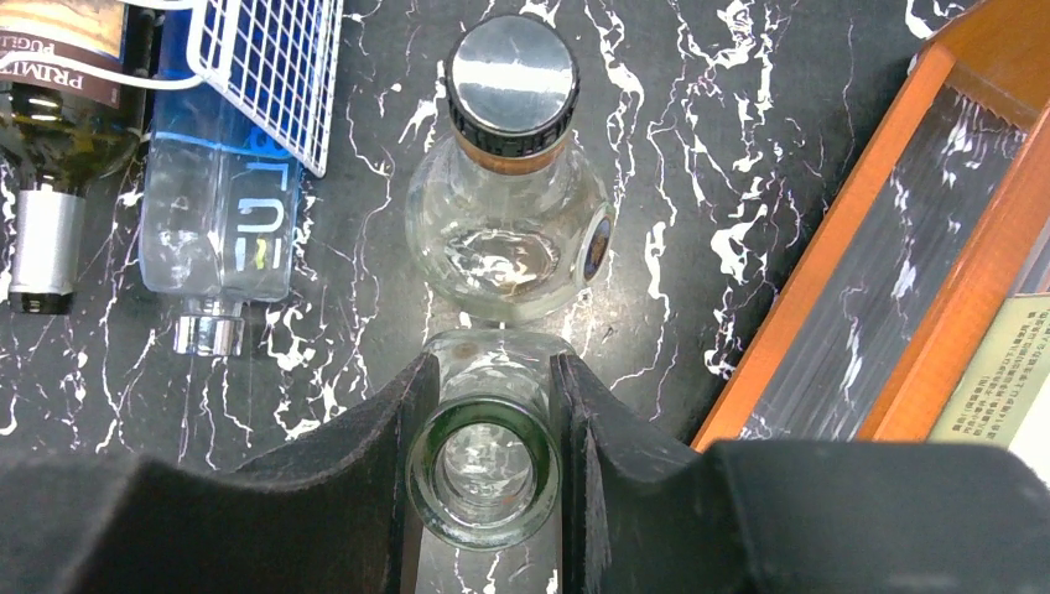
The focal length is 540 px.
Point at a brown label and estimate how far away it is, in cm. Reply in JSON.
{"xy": [41, 27], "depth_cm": 28.0}
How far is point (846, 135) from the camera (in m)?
0.379
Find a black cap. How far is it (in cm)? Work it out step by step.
Pixel: (511, 73)
Edges: (447, 86), (578, 86)
Span in the image = 578 - 447 = 131 px
Physical span: about 2.7 cm
Distance = focal length * physical span / span in the image = 540 * 2.7 / 131 = 11.1 cm
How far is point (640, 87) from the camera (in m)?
0.375
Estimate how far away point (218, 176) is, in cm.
30.8
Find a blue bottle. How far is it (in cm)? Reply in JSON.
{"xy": [217, 223], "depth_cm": 30.4}
